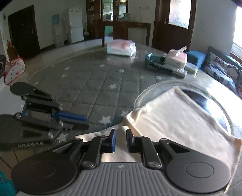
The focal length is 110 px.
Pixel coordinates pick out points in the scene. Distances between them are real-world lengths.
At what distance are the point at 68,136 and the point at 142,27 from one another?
2.626 m

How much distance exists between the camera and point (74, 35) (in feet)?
10.003

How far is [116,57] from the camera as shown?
0.483m

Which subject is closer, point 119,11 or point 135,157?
point 135,157

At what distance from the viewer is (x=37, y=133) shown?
101mm

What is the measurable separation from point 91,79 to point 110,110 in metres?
0.148

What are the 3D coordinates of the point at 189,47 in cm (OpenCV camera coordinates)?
(126.6, -106.7, 160.0)

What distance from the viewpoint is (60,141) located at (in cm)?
18.6

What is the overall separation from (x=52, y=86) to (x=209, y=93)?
549 millimetres

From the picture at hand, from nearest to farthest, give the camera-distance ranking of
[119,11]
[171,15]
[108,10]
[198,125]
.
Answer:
[198,125], [171,15], [119,11], [108,10]

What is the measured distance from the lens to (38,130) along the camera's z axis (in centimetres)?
10.7

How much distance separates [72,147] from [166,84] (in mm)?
334

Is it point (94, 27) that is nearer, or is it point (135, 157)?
point (135, 157)

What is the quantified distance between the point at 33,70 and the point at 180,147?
3024mm

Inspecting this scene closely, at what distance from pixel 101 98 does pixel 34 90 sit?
6.43 inches

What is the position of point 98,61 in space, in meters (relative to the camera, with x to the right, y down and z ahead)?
(-0.096, -0.183, 0.444)

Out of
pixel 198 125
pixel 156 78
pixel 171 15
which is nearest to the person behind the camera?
pixel 198 125

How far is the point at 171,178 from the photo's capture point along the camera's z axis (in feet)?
0.128

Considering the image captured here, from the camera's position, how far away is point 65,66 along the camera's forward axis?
425 millimetres

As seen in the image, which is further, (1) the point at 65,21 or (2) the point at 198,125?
(1) the point at 65,21

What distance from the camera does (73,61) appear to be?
17.76 inches

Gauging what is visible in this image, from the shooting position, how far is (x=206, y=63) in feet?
4.044

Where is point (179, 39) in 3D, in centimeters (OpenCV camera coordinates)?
(119.8, -135.7, 179.7)
